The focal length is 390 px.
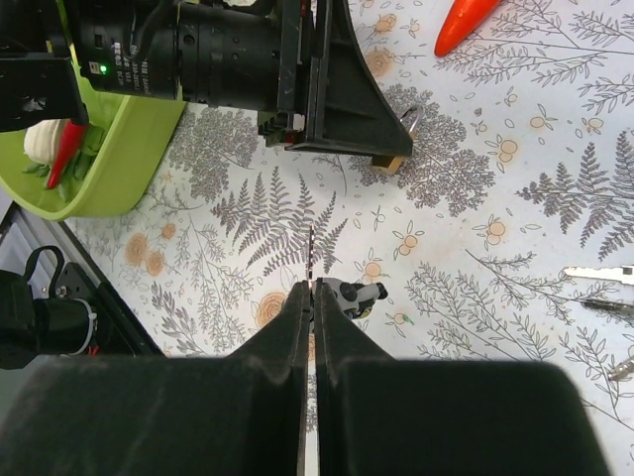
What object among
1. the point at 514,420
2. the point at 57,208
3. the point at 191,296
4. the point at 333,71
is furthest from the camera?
the point at 57,208

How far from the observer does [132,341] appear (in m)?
0.424

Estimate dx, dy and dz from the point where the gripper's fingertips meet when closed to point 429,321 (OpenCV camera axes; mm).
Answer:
(82, 38, 129)

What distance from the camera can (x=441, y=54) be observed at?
0.308 meters

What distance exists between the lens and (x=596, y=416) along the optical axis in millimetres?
223

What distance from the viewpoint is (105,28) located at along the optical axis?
7.85 inches

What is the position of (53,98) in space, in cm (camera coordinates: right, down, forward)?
(-13.4, -7.3, 19.6)

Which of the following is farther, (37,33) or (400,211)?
(400,211)

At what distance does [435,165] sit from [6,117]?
268 millimetres

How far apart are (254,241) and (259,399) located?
337mm

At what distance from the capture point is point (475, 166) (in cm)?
28.4

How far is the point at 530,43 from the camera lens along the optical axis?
0.281 meters

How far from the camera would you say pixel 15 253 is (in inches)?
23.73

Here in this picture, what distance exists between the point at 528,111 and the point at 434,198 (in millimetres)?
88

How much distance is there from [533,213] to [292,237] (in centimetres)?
19.1

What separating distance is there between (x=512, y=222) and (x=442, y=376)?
263 millimetres

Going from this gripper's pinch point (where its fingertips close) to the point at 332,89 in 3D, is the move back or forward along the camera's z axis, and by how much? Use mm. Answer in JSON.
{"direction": "forward", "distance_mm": 95}

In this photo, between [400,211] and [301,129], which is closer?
[301,129]

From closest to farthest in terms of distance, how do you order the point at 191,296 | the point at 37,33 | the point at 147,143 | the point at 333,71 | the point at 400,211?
the point at 37,33 → the point at 333,71 → the point at 400,211 → the point at 191,296 → the point at 147,143

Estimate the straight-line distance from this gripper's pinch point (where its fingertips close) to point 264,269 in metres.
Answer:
0.214

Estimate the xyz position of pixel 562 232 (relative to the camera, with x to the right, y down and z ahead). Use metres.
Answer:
(0.158, -0.006, 0.249)

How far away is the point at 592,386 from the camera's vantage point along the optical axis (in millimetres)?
226

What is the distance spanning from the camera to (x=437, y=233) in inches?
11.34

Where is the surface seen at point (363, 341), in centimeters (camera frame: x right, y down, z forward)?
(1.0, 2.3, 8.9)

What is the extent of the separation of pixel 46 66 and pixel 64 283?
15.74 inches

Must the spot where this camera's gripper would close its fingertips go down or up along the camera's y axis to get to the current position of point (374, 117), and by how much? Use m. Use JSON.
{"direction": "up", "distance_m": 0.102}

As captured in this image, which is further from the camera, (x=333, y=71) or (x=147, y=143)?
(x=147, y=143)
